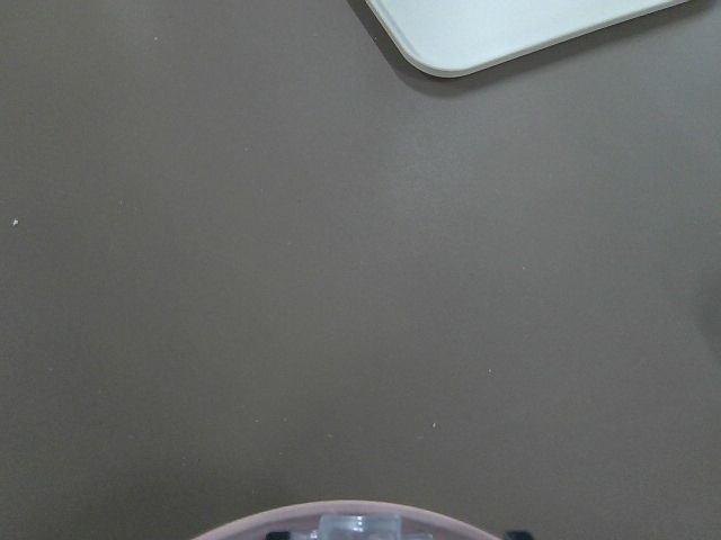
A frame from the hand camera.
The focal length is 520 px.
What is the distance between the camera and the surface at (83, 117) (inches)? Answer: Roughly 12.9 in.
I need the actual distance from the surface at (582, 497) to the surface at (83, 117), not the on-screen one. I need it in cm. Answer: I get 35.6 cm.
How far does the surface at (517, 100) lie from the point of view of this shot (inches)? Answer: 14.0 in from the camera.
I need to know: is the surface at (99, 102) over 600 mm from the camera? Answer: no
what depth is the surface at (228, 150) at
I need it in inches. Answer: I'd say 12.8 in.
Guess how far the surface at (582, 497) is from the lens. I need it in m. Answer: It's about 0.253 m away.
